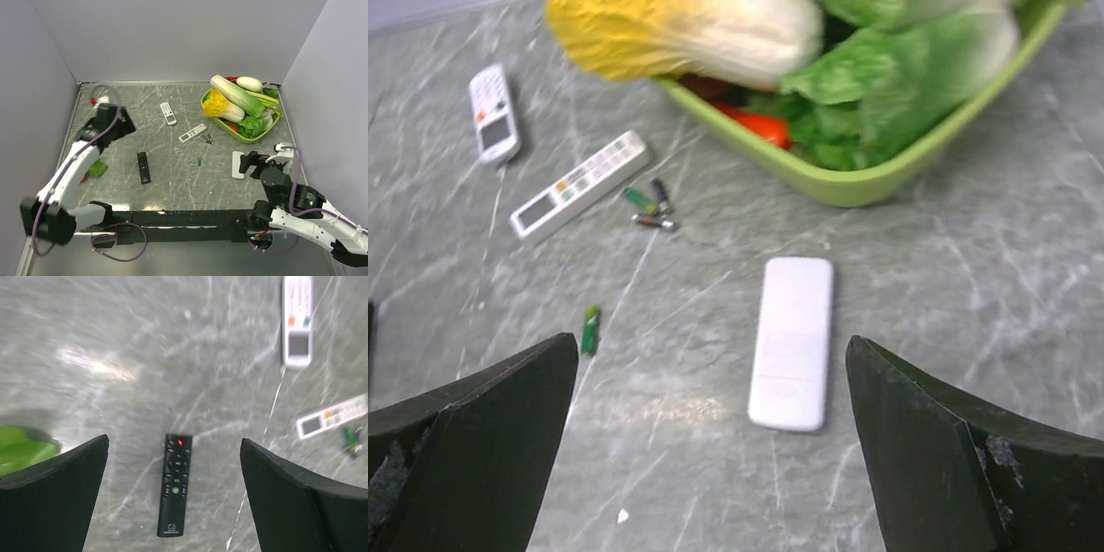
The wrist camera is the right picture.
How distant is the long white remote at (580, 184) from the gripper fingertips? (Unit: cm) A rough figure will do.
Approximately 36 centimetres.
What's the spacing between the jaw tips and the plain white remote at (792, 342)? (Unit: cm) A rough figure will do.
Approximately 22 centimetres.
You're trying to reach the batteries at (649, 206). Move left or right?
Left.
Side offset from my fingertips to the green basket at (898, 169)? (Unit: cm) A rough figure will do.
Right: 12 centimetres.
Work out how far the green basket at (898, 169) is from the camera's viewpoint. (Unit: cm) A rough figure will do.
Approximately 33 centimetres.
